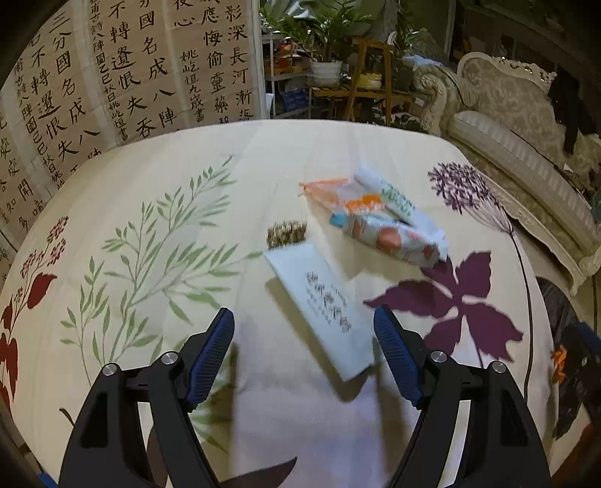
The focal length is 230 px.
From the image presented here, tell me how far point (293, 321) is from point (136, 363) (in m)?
0.111

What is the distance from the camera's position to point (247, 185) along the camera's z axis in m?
0.208

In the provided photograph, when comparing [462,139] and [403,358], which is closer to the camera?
[403,358]

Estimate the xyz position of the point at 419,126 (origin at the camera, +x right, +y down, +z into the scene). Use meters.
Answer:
(0.704, -0.765, 1.122)

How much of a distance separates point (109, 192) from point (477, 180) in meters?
0.486

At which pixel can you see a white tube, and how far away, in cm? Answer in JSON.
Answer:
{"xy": [390, 195], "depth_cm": 18.0}

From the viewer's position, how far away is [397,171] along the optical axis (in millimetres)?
223

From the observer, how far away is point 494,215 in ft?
0.608

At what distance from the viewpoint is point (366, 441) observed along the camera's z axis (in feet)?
0.287

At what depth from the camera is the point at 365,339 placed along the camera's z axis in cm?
12.0

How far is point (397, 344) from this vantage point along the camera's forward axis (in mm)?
85

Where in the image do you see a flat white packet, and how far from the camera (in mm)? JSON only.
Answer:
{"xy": [319, 300], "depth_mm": 126}

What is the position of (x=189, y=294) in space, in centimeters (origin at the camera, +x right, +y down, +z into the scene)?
(-7.7, 2.8, 14.1)

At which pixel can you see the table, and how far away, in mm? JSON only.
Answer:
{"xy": [285, 150], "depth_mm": 247}

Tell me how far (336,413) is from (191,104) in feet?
3.075

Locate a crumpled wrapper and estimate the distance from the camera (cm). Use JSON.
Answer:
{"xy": [394, 237], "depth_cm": 13.9}

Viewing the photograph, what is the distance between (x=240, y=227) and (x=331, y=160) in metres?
0.125

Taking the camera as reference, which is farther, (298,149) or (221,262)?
(298,149)

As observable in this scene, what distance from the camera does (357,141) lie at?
262 mm

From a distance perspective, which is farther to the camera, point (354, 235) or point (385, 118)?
point (385, 118)

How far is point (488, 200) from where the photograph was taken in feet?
0.655
